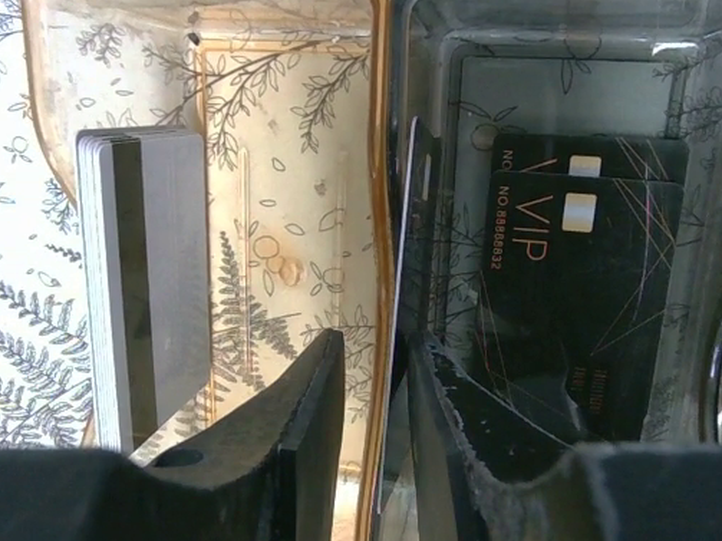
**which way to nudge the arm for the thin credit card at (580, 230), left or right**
right

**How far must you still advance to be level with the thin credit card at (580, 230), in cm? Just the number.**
4

